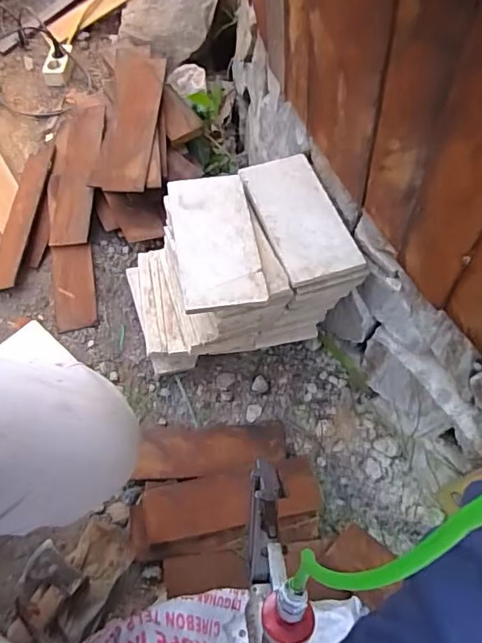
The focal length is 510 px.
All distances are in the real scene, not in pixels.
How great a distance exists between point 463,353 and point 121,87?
828mm

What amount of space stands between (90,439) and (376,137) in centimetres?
41.0

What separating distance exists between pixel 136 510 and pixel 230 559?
14.8 centimetres

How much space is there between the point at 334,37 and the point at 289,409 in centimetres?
50.5

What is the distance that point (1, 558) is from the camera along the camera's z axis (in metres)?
0.69

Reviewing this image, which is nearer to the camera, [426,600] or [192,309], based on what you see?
[426,600]

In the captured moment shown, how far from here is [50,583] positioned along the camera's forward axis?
0.67 meters

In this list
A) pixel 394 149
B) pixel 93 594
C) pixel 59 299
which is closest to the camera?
pixel 394 149

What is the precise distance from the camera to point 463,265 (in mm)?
504

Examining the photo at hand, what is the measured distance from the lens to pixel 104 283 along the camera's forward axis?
934 mm

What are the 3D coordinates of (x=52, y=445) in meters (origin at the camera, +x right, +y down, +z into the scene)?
(-0.165, 0.108, 0.425)

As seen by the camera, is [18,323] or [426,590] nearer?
[426,590]

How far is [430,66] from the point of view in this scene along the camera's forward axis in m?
0.42

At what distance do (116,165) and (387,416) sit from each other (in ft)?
2.08

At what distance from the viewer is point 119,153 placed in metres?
0.97

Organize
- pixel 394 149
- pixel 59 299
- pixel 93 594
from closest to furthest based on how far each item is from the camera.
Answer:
pixel 394 149, pixel 93 594, pixel 59 299

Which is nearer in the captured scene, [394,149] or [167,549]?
[394,149]

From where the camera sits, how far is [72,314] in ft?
2.87

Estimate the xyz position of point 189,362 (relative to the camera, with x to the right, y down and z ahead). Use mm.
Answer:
(-87, 67, 827)

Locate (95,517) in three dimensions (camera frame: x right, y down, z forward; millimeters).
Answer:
(-213, 285, 717)

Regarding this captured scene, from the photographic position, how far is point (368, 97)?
1.733 feet

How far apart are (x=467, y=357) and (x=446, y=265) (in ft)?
0.45

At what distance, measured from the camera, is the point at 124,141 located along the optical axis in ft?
3.21
